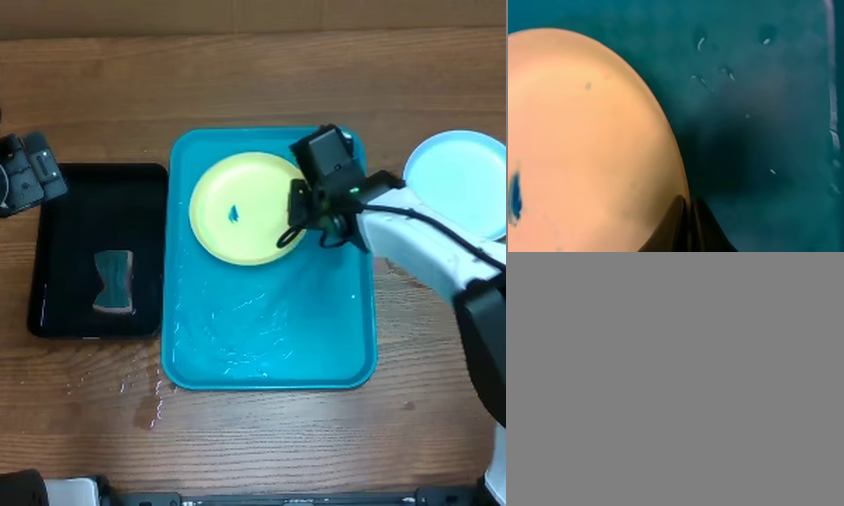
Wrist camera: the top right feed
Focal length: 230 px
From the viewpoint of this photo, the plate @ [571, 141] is 14 cm away.
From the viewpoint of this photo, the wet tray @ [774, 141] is 12 cm away.
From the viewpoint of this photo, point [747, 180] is 12 cm away.
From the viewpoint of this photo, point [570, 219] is 14 cm away.
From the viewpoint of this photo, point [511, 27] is 16 cm away.
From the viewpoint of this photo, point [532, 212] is 15 cm away.
